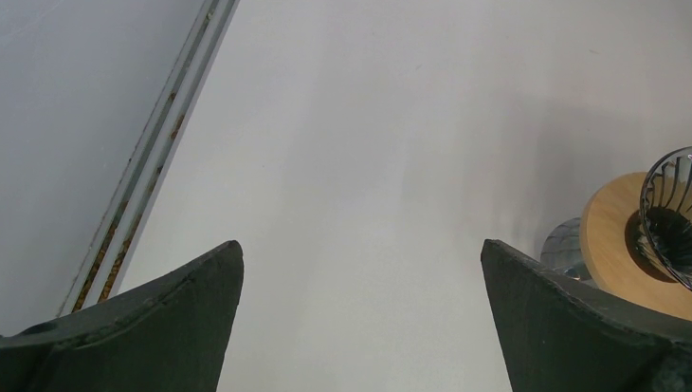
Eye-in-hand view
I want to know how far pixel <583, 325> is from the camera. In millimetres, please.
around 78 millimetres
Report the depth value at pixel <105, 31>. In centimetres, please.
around 41.5 centimetres
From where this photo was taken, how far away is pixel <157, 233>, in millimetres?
around 420 millimetres
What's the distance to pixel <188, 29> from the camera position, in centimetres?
around 54.7 centimetres
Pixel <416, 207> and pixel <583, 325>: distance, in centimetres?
around 34.7 centimetres
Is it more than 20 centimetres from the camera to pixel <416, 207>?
yes
